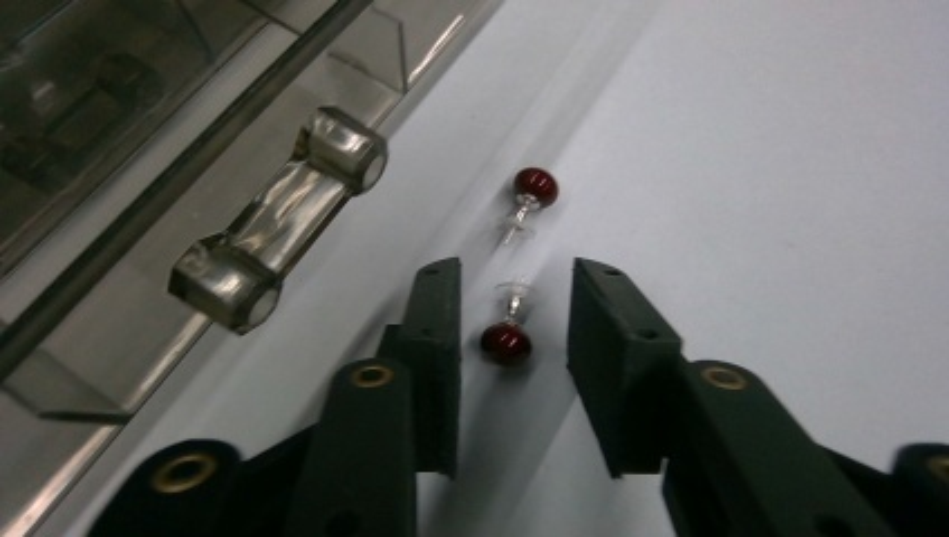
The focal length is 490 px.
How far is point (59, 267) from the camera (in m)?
0.115
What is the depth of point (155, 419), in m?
0.105
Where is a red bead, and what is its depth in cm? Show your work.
Location: (504, 341)
Edges: (489, 327), (522, 360)
Apparent size = √((522 - 489)² + (360 - 327)²) = 47 px
True size ≈ 1.0 cm
Depth = focal length · true size / apparent size = 490 · 1.0 / 47 = 10.4 cm
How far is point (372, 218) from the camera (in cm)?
12.3
